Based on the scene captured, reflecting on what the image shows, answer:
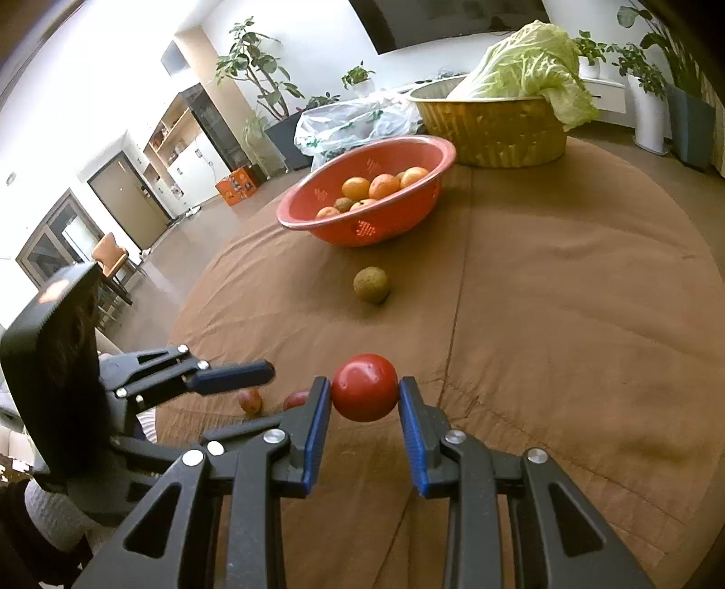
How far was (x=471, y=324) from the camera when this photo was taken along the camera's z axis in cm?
16.8

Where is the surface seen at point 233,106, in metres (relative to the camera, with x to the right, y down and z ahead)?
(-1.374, -2.181, 2.074)

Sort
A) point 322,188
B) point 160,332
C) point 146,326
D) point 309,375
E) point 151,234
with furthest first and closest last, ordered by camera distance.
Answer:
point 151,234 > point 146,326 > point 160,332 > point 322,188 > point 309,375

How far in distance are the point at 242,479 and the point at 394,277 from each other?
189mm

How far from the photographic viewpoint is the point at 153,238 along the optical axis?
3.888 m

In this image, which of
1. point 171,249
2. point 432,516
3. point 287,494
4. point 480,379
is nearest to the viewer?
point 287,494

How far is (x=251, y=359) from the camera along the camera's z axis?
0.228 meters

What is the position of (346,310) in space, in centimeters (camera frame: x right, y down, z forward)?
(-1.3, -0.2, 22.1)

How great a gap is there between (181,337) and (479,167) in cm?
44.1

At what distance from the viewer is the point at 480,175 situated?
28.0 centimetres

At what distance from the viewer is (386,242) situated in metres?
0.258

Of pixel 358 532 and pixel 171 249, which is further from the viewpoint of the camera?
pixel 171 249

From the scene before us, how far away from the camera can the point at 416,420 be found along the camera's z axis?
0.292 feet

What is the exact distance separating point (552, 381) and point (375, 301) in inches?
5.29

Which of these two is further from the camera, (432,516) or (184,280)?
(184,280)

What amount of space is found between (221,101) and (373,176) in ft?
9.965

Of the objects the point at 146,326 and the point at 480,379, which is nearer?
the point at 480,379

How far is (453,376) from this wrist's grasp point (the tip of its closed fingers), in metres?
0.055

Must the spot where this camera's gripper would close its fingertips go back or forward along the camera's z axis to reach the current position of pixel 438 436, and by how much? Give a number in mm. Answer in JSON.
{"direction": "back", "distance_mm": 49}

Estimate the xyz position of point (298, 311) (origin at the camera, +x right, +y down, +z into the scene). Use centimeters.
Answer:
(-5.8, -0.2, 24.3)

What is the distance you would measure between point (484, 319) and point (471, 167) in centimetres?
23.6

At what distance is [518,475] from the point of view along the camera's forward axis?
0.209 ft

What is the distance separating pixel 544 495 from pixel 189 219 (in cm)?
486.2

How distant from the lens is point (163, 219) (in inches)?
159.37

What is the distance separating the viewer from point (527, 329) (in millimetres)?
149

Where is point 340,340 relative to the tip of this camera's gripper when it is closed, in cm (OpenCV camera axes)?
(-1.8, -1.7, 7.4)

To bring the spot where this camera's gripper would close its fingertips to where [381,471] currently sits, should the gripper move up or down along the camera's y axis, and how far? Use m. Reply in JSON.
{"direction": "down", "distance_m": 0.048}
